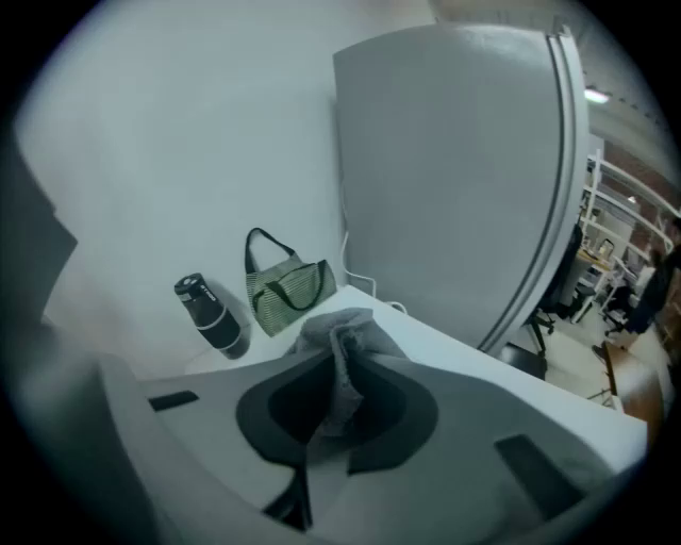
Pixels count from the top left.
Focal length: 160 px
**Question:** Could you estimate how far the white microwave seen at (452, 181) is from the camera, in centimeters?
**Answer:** Depth: 27.7 cm.

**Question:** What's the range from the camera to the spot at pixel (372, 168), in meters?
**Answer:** It's about 0.366 m away.

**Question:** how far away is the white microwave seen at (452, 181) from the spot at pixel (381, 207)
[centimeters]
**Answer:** approx 18.9 cm

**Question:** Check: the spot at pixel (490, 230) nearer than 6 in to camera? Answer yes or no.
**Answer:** No

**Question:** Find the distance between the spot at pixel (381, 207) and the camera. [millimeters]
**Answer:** I'd say 415 mm.

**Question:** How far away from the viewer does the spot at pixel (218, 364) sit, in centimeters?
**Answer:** It's roughly 32.5 cm from the lens.

